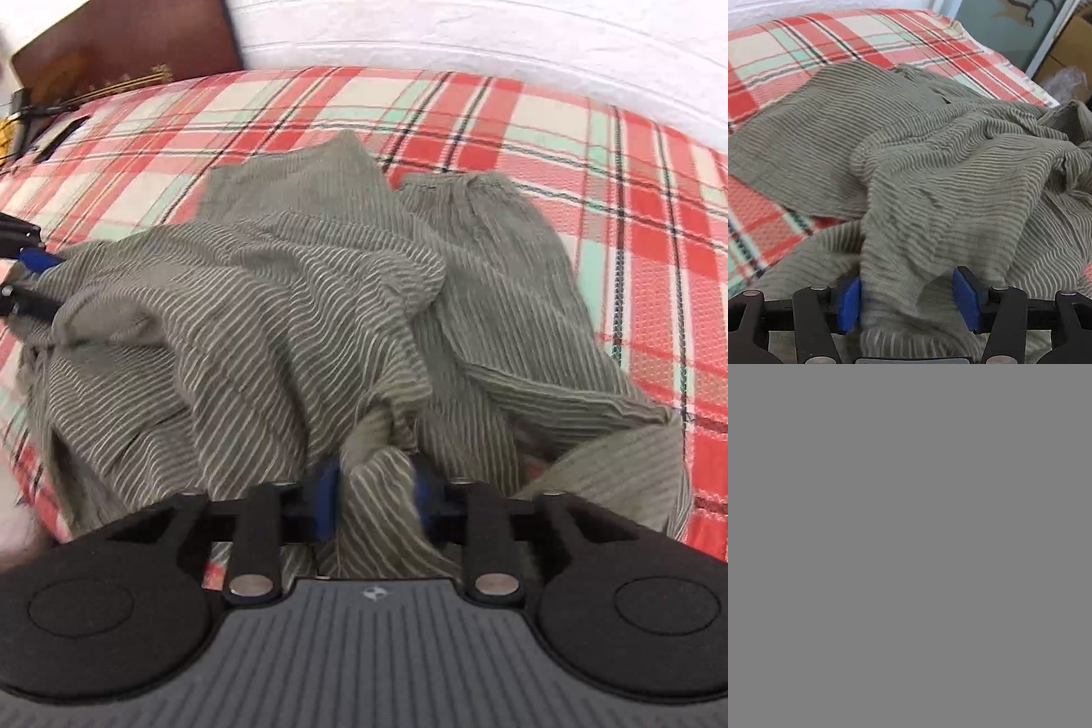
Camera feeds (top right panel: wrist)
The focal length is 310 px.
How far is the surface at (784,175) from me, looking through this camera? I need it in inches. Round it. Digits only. 10
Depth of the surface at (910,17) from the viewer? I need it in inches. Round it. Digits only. 22
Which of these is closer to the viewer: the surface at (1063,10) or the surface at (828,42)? surface at (828,42)
